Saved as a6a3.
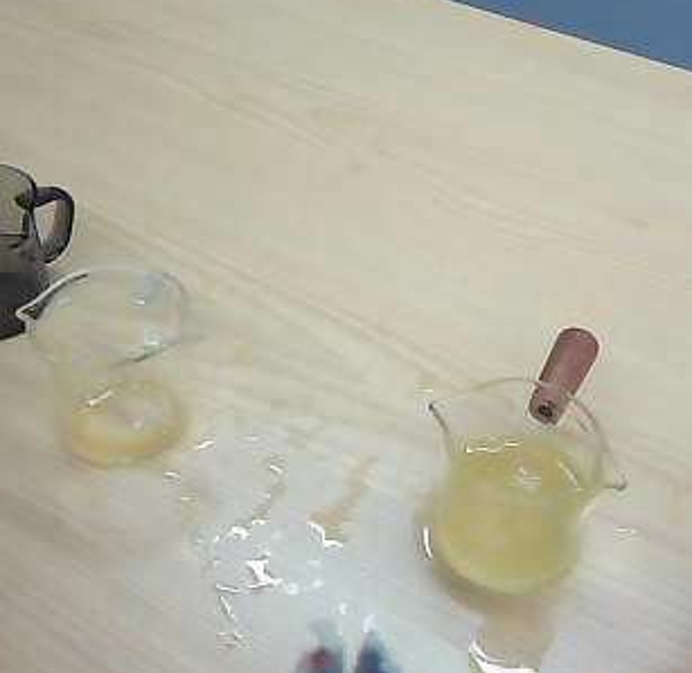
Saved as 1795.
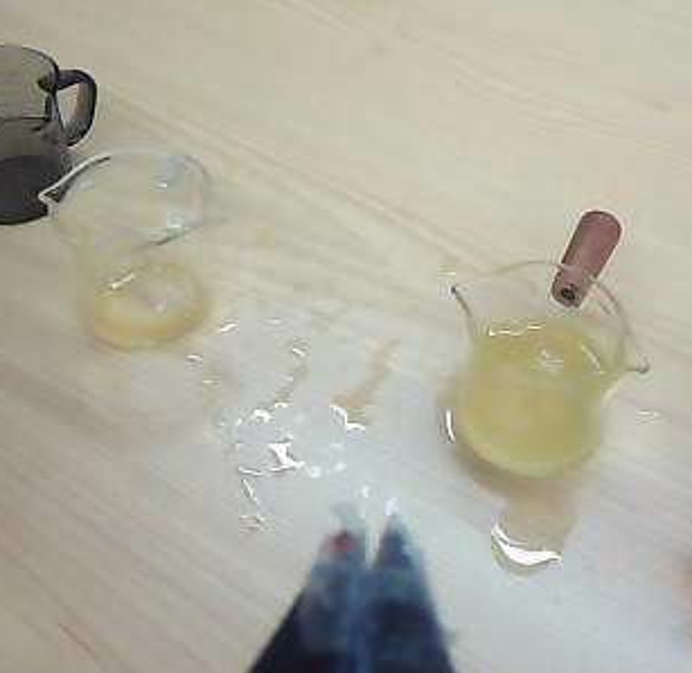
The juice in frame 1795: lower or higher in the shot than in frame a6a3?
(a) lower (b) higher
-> (b) higher
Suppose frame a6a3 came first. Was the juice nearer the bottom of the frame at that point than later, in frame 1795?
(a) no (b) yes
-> (b) yes
